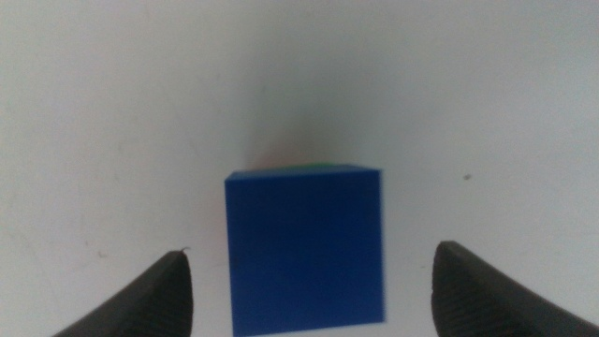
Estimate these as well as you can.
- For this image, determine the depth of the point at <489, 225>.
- About 0.281 metres.
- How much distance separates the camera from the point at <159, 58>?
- It's 0.258 metres away.
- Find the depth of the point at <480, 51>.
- Close to 0.273 metres.
